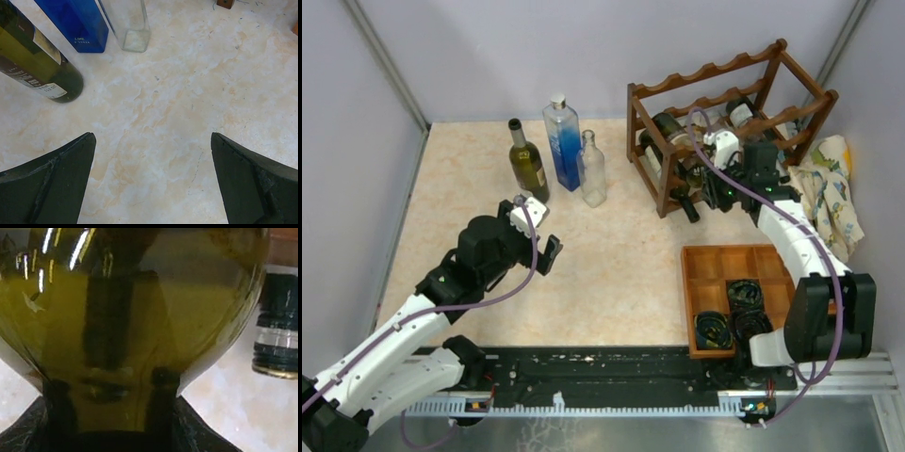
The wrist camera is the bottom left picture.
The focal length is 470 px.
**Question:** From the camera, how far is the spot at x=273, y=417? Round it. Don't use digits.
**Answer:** Twenty-nine centimetres

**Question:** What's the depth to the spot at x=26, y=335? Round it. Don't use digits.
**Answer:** Ten centimetres

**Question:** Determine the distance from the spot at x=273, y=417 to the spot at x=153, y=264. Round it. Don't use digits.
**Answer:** Twenty-two centimetres

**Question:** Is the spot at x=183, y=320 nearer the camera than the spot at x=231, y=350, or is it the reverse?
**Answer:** The spot at x=183, y=320

